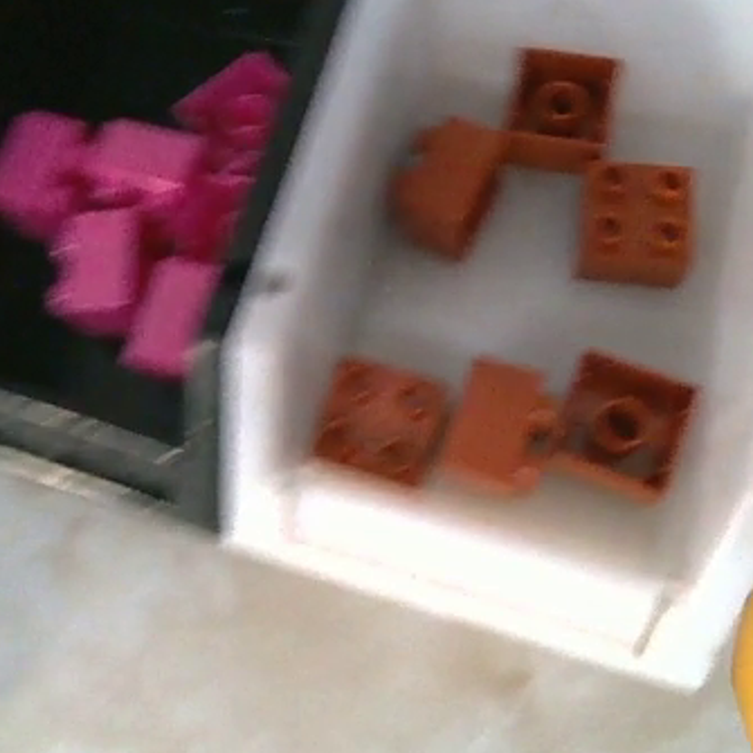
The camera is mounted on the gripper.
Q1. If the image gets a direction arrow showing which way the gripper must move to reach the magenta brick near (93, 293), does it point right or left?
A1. left

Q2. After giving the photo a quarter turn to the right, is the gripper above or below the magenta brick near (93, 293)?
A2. below

